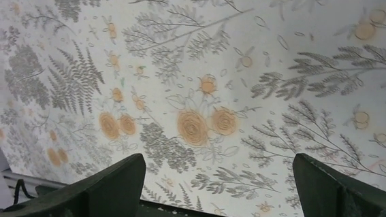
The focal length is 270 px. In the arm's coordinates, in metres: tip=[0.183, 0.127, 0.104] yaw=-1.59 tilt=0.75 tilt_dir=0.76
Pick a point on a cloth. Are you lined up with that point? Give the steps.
Cloth: pixel (204, 62)
Going straight down, the gripper lands at: (281, 114)
Gap right in the image ≈ -0.076 m
Gap up in the image ≈ 0.039 m
Image right, in the arm's axes = (cos(yaw), sin(yaw)) = (cos(-1.59), sin(-1.59)) = (-0.019, -1.000)
Image up, in the arm's axes = (-sin(yaw), cos(yaw)) = (1.000, -0.019)
Move = gap right * image right + gap up * image up = -0.076 * (-0.019, -1.000) + 0.039 * (1.000, -0.019) = (0.040, 0.075) m
New position = tip + move = (0.183, 0.127) + (0.040, 0.075) = (0.223, 0.202) m
Distance to move = sqrt(0.040^2 + 0.075^2) = 0.085 m
Lined up (within 0.02 m)? 0.085 >= 0.02, so no
